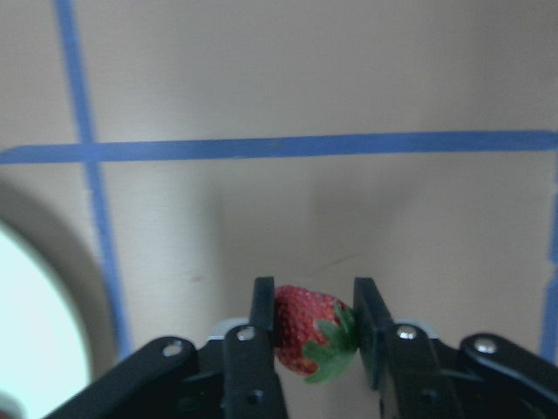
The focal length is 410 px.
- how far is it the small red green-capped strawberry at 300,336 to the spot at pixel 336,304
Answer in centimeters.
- 2.8 centimeters
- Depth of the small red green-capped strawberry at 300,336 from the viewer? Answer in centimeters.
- 11.0 centimeters
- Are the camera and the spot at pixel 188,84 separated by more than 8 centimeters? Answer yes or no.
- Yes
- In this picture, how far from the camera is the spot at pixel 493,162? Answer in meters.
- 0.195 meters
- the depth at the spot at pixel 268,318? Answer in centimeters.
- 12.0 centimeters
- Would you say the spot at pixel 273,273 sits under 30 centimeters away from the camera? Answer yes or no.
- Yes
